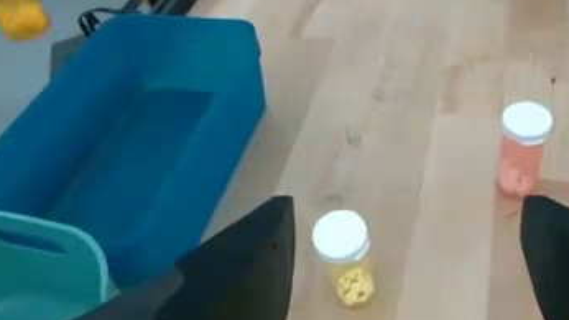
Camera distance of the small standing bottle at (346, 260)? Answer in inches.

9.8

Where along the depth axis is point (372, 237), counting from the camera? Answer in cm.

31.9

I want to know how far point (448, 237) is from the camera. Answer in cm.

30.6

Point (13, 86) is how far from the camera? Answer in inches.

78.7

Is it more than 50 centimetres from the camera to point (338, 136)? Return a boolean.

false

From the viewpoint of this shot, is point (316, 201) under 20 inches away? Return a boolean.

true

